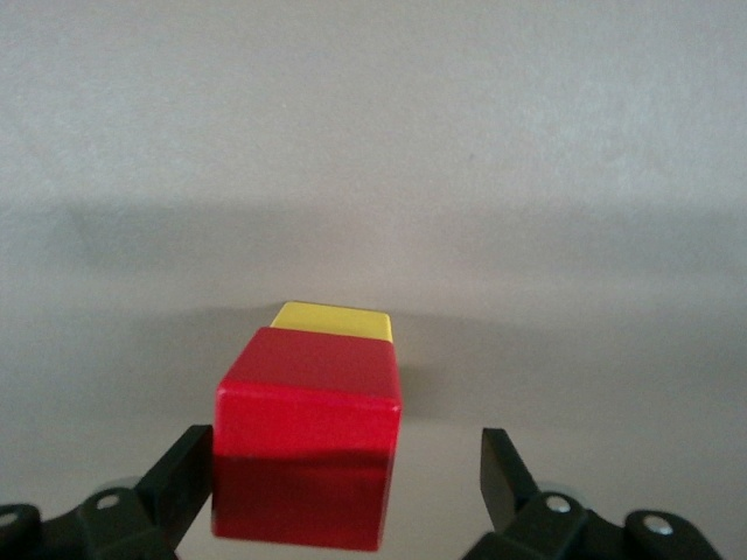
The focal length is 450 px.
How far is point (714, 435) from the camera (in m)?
0.23
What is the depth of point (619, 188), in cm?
20.6
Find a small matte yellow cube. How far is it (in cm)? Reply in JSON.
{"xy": [334, 320], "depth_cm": 19.7}
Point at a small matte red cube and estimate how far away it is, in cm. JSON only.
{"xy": [308, 450], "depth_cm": 13.0}
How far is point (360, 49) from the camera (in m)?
0.20
